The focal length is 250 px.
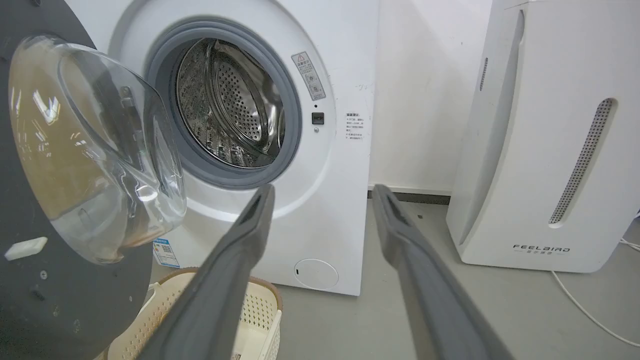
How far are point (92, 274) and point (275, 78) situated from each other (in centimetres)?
35.9

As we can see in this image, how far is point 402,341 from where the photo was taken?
0.54 meters

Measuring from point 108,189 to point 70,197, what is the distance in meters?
0.03

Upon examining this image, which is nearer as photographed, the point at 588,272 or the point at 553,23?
the point at 553,23

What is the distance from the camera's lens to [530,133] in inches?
19.88

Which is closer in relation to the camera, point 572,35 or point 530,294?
point 572,35

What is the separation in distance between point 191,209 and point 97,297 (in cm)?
36.9

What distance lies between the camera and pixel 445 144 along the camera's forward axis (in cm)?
89.6

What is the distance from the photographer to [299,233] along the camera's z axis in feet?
1.83

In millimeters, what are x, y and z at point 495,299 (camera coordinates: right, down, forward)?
(458, 317, 619)

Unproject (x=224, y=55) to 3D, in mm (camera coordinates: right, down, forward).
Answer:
(-308, -401, 799)

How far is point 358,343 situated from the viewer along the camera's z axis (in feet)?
1.79

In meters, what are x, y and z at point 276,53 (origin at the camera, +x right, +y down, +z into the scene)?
(-0.071, -0.210, 0.415)

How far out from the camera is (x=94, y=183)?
0.23 m

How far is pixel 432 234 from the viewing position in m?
0.85

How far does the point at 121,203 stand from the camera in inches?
9.91

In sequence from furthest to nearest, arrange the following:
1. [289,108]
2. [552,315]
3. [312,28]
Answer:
1. [552,315]
2. [289,108]
3. [312,28]

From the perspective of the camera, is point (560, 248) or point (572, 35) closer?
point (572, 35)

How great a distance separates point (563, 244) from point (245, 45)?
0.88 meters

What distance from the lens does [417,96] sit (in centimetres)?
85.0

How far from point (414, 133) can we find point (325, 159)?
0.56 meters

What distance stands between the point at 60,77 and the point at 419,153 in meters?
0.95

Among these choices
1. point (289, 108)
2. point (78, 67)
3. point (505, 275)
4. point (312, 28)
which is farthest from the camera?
point (505, 275)
